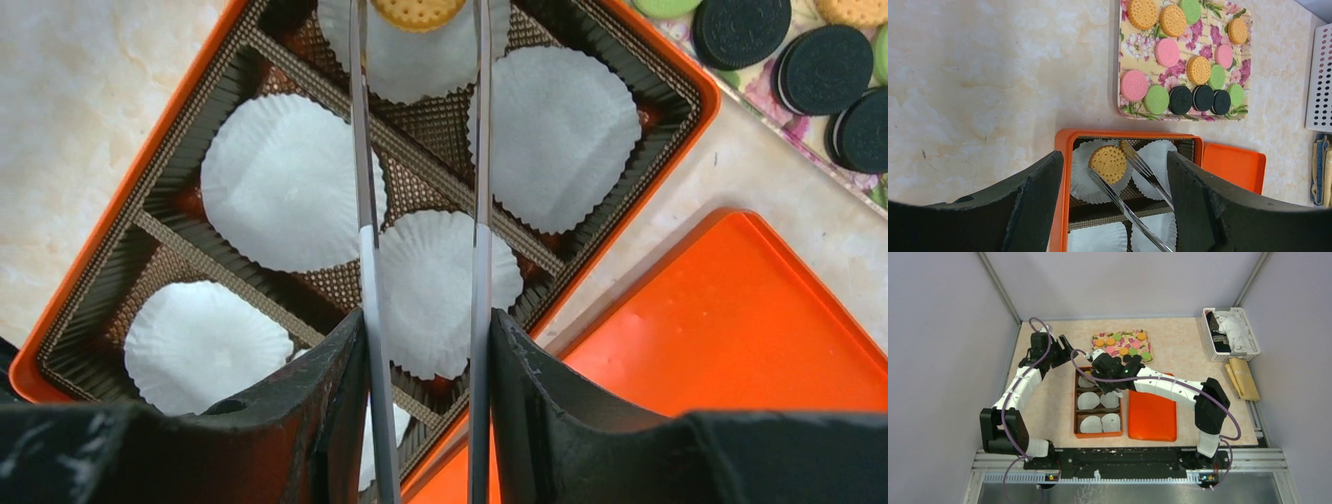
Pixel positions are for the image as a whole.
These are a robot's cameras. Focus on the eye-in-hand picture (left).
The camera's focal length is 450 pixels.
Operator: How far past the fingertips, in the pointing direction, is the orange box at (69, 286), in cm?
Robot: Approximately 4.7 centimeters
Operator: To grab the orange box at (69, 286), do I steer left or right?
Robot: Left
